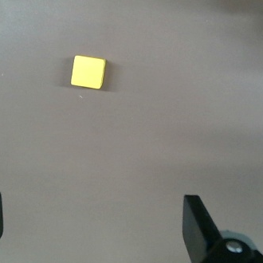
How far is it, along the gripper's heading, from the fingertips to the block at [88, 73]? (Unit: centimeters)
35.8
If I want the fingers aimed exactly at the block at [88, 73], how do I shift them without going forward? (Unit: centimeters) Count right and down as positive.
[-3.1, -4.8]
